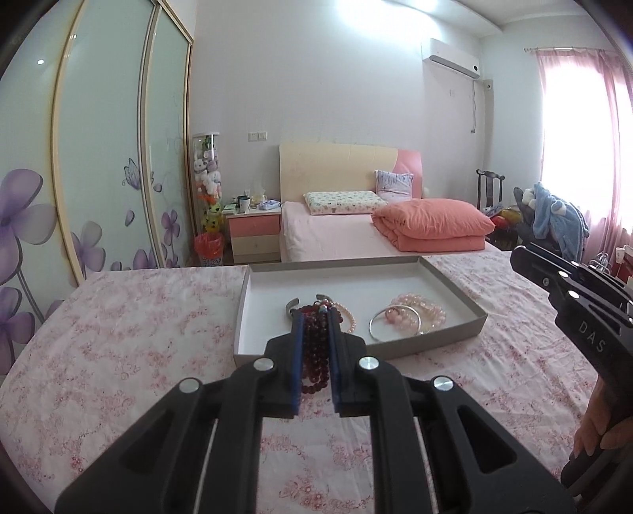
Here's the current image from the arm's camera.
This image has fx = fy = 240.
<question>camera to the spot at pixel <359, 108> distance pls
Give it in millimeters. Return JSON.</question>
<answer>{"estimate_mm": 2016}</answer>
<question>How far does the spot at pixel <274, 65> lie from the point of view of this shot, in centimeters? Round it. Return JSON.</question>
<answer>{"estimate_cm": 170}</answer>
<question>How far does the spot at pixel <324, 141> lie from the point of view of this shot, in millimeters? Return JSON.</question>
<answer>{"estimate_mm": 2106}</answer>
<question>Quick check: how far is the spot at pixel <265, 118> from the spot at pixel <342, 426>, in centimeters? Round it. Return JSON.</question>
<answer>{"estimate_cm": 230}</answer>
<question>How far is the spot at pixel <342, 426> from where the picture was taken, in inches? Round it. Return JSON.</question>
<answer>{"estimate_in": 7}</answer>
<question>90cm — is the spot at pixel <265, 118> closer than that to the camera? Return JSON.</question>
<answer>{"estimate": false}</answer>
